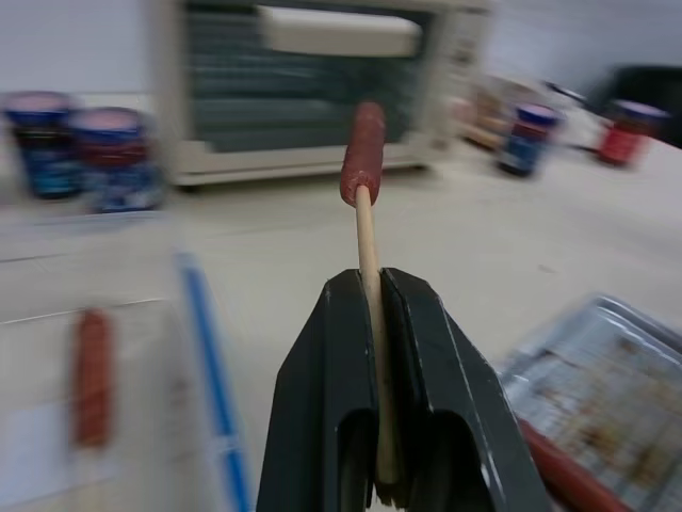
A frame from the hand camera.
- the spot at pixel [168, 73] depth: 32 cm
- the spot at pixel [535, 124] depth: 49 cm
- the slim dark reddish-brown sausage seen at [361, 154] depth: 14 cm
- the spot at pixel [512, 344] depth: 29 cm
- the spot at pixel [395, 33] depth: 35 cm
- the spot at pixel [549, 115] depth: 49 cm
